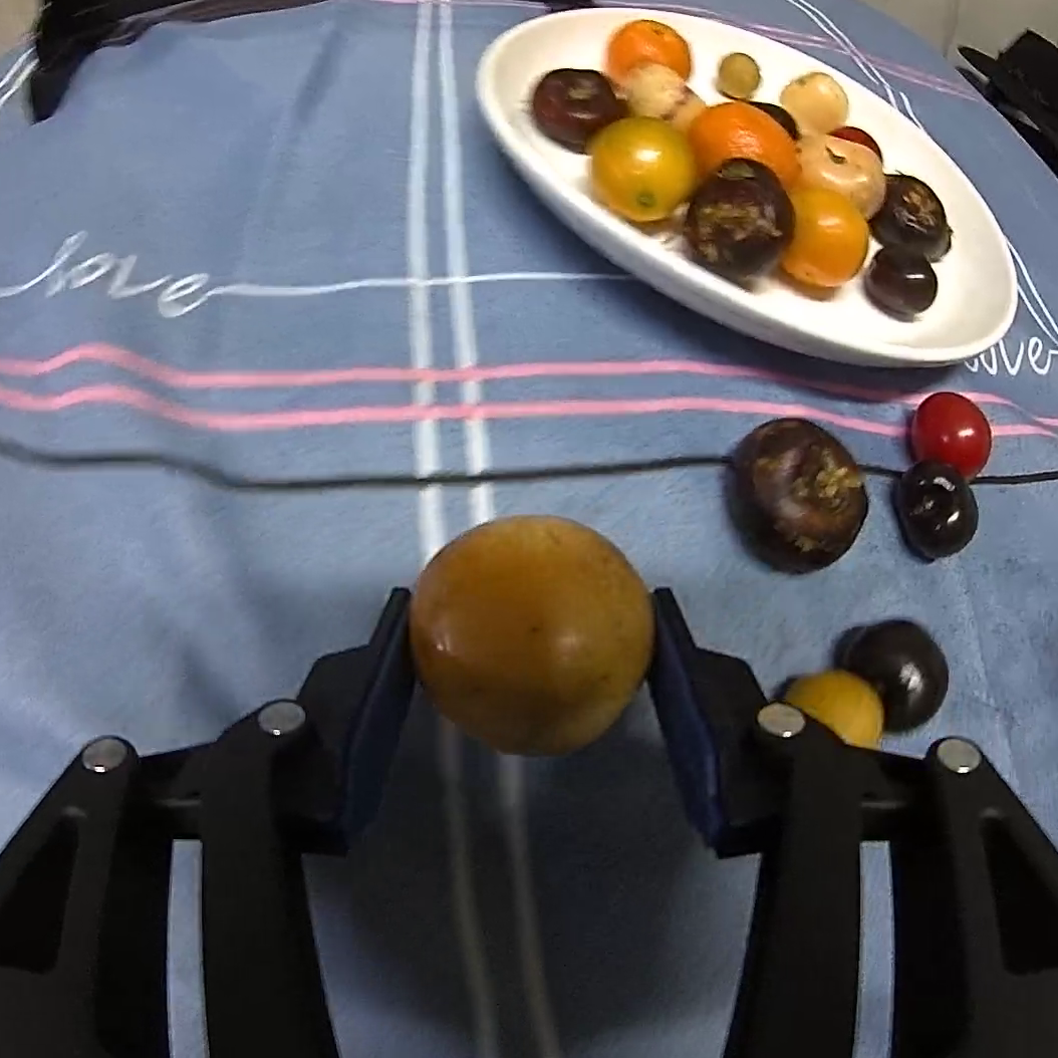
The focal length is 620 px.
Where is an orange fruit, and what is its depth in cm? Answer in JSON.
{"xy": [529, 631], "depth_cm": 9.6}
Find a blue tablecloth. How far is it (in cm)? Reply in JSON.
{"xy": [178, 510], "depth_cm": 14.3}
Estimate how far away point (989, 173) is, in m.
0.300
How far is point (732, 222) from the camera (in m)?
0.184
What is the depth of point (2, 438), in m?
0.139
